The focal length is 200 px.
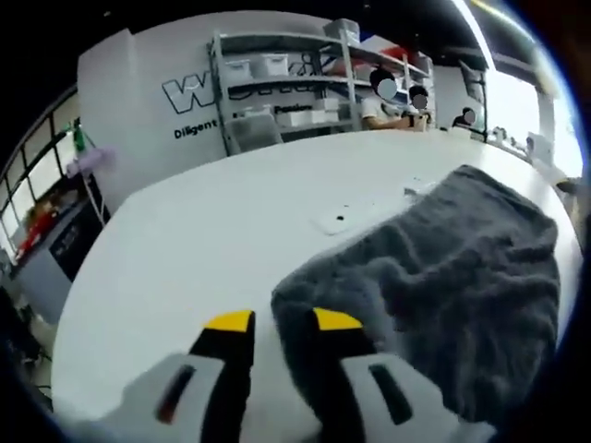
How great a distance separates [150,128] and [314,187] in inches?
88.84

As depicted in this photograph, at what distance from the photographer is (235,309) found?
14.8cm

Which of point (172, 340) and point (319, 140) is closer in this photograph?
point (172, 340)

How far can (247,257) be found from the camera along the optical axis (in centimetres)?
20.3

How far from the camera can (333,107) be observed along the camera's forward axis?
2.012 meters

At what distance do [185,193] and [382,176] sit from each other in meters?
0.444

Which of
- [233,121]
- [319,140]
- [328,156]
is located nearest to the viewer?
[328,156]

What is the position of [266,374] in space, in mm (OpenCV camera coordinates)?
(-16, 102, 99)

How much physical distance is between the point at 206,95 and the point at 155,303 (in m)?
2.373

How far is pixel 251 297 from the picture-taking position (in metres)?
0.158

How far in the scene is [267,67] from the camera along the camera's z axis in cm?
136.5

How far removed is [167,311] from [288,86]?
274.3 cm

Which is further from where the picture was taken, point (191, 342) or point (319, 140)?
point (319, 140)

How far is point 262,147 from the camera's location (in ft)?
4.108

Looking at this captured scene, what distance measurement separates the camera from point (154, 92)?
55.27 inches

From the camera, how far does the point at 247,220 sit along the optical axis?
0.883 ft

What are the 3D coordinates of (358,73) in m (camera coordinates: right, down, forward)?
(1.062, -2.291, 2.216)

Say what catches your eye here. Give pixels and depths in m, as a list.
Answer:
- grey towel (443, 268): 0.131 m
- white table (203, 240): 0.240 m
